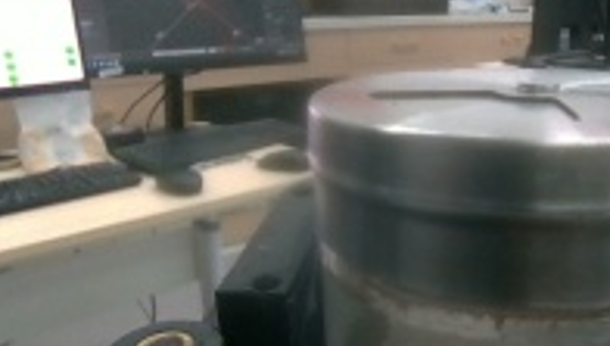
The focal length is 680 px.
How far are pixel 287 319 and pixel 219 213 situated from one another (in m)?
1.14

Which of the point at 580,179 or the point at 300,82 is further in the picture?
the point at 300,82

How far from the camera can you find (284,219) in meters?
0.09

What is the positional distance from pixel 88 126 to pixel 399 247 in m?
1.46

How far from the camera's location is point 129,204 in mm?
1189

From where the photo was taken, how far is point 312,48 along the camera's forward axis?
2.70m

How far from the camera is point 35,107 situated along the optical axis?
4.589 feet

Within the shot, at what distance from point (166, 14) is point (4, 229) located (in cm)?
58.0

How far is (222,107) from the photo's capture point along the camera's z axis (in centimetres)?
259.1

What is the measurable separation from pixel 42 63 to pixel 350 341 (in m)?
1.35

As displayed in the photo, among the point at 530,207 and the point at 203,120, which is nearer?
the point at 530,207

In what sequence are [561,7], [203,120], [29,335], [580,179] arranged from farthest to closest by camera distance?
[203,120], [561,7], [29,335], [580,179]

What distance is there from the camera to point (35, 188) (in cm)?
124.9

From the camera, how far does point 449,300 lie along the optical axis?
0.196ft

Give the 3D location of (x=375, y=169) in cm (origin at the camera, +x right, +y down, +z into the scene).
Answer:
(0.6, 0.0, 6.1)

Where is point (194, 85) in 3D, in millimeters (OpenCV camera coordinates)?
(-373, -308, 2527)

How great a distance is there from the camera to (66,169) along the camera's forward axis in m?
1.35

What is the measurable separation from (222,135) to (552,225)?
1.51 m

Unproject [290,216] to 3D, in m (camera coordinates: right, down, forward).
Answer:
(-0.001, 0.006, 0.094)

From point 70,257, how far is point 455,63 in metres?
2.00

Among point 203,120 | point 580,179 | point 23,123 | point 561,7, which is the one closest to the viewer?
point 580,179

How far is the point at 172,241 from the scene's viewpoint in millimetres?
1640

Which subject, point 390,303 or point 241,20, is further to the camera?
point 241,20
